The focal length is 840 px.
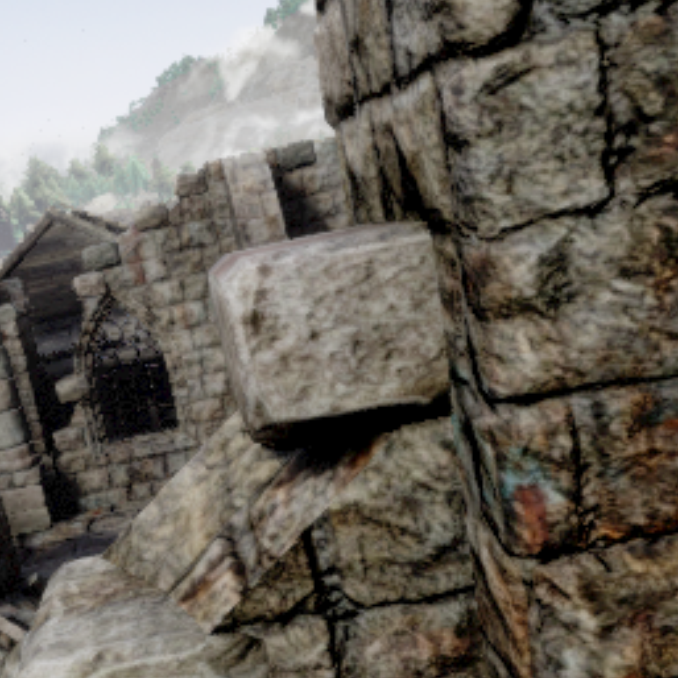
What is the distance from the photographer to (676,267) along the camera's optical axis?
178 cm

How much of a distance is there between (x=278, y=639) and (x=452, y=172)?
1182 mm

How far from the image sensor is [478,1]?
165 centimetres

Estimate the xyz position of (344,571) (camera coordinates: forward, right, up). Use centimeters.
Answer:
(211, 0, -58)

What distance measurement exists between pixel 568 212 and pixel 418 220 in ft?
1.42

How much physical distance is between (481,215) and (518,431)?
42 centimetres

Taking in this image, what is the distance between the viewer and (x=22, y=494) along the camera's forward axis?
1507 cm

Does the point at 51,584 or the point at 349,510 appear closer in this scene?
the point at 349,510

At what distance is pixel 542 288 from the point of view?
1740 mm

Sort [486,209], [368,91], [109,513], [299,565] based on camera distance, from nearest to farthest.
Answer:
[486,209] → [299,565] → [368,91] → [109,513]

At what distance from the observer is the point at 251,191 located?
14.0 meters

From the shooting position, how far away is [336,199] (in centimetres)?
1630

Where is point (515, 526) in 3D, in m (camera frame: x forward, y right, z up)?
(1.83, 0.34, -0.39)

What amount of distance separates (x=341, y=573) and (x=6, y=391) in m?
14.3

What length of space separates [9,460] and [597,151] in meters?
15.2

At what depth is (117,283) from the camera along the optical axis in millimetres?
15677

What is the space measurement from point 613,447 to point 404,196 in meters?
0.76

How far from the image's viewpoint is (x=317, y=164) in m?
16.2

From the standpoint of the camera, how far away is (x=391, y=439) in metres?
2.09

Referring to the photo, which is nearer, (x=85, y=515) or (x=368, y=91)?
(x=368, y=91)

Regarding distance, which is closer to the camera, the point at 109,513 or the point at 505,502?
the point at 505,502

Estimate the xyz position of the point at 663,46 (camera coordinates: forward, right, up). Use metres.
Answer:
(1.72, 0.53, 0.49)

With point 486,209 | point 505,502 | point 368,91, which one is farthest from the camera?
point 368,91
